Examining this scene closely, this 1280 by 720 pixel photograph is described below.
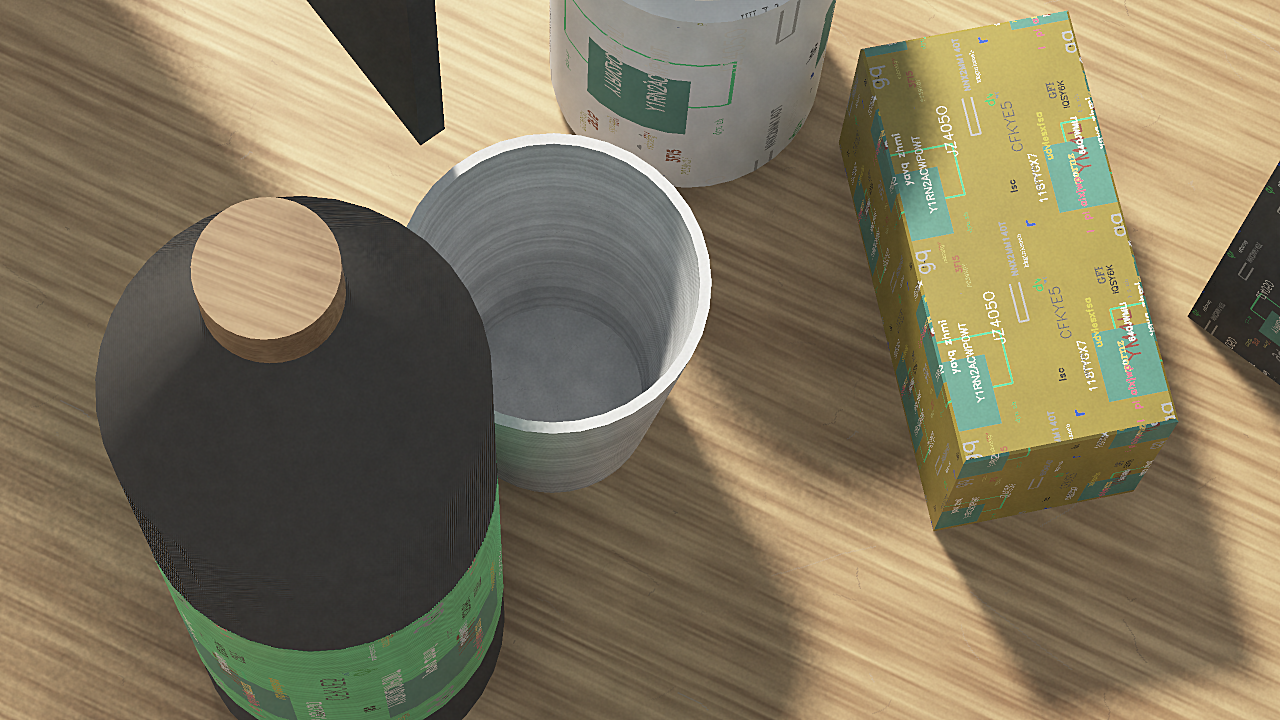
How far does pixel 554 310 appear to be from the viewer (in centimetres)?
98.8

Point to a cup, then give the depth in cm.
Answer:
[572,296], 98.0 cm

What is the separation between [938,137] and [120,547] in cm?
26.3

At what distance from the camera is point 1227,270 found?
37.38 inches

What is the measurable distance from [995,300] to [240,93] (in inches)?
9.67

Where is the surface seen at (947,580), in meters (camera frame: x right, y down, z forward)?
(0.089, 0.064, 0.971)

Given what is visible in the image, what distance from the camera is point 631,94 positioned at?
938 millimetres

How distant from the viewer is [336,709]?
0.870m

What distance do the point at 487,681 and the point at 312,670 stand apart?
5.47 inches

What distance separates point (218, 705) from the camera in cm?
95.4

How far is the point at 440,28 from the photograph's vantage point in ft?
3.340

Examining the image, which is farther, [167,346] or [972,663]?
[972,663]

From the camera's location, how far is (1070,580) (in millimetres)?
972

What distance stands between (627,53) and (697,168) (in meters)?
0.079

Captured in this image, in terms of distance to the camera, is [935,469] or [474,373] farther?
[935,469]

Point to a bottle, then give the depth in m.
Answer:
(313, 460), 0.704 m

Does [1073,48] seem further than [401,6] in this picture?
Yes

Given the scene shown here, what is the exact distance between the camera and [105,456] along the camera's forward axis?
975mm

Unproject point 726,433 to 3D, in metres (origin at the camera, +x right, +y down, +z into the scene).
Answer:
(0.025, 0.022, 0.982)
